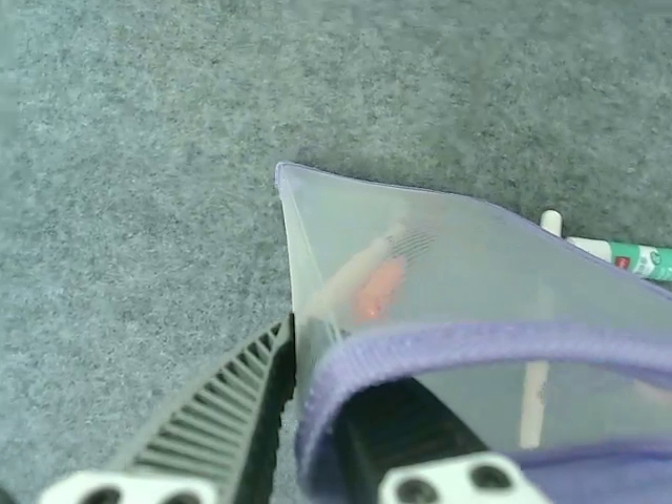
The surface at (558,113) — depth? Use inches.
12.0
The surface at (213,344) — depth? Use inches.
11.1
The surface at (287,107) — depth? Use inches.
11.7
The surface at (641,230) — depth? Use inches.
11.9
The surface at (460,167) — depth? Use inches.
11.8
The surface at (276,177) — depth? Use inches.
11.5
